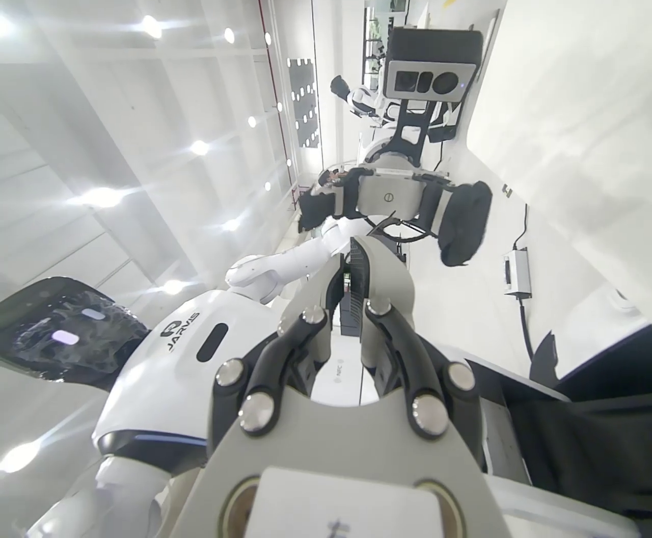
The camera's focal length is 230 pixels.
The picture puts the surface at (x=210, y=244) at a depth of 17.1 ft.
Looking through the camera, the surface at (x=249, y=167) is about 20.0 ft away.
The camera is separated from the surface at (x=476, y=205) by 0.5 ft.
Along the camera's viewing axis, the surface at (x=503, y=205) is 5.3 ft out.
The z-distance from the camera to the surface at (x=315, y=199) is 0.6 ft.
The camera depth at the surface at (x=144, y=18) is 12.5 ft.
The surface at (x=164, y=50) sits 13.5 ft from the camera.
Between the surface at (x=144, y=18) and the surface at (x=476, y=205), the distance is 20.9 ft.
